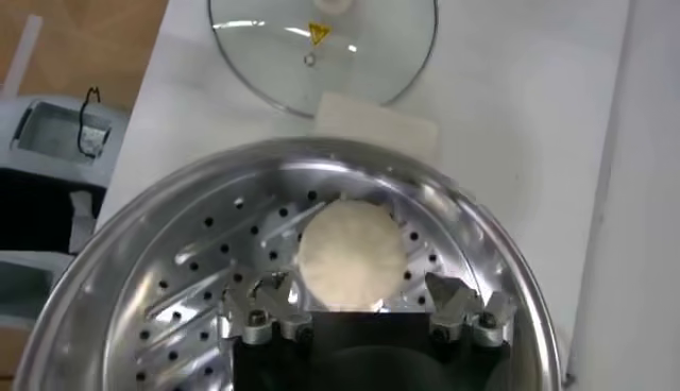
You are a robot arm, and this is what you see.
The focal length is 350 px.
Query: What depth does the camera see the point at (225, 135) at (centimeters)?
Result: 41.1 cm
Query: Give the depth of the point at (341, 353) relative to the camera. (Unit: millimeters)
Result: 138 mm
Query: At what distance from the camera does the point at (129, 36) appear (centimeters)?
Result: 113.3 cm
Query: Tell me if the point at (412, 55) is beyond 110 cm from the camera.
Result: No
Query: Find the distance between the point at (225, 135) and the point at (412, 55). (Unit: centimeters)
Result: 25.8 cm
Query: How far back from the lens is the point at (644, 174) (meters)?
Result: 0.478 m
